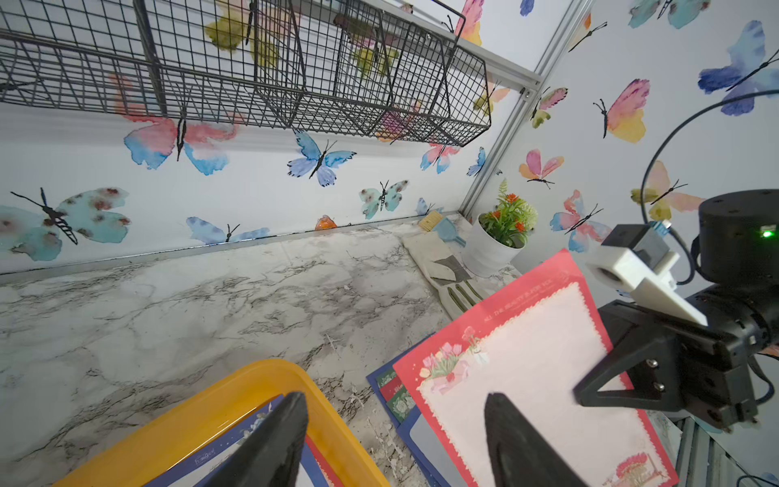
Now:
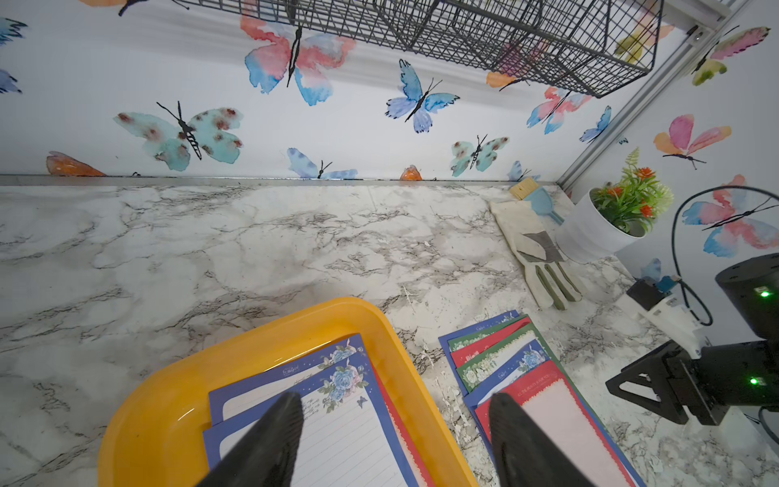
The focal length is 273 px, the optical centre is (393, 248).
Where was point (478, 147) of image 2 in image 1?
[384, 191]
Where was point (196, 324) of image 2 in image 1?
[77, 436]
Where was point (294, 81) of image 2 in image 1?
[185, 155]
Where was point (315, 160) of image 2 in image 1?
[220, 225]
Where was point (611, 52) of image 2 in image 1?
[470, 109]
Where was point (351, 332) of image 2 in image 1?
[272, 395]
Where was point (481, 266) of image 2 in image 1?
[400, 298]
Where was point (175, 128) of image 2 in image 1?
[38, 216]
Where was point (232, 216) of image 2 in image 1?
[122, 300]
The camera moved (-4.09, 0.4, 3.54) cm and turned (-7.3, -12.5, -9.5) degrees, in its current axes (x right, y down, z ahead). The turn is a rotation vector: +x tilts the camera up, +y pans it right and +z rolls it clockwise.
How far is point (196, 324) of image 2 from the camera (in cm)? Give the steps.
In image 1: (77, 436)
Lens distortion: small, but non-square pixels can throw off triangulation
Estimated depth ≈ 32.4 cm
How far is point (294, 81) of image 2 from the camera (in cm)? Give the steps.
In image 1: (185, 155)
Lens distortion: small, but non-square pixels can throw off triangulation
Estimated depth ≈ 38.6 cm
